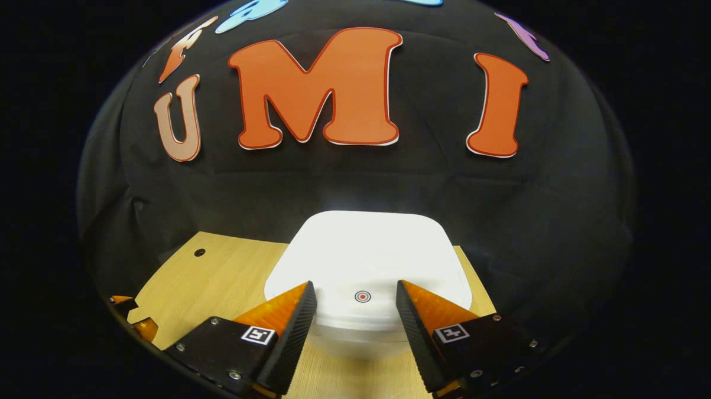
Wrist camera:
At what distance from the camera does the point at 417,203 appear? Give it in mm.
453 millimeters.
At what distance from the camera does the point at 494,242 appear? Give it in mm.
486 millimeters.
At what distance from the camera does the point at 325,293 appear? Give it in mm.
154 millimeters.
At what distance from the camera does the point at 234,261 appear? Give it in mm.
519 millimeters.
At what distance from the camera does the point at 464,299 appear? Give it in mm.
133 millimeters.
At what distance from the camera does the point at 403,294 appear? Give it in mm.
124 millimeters.
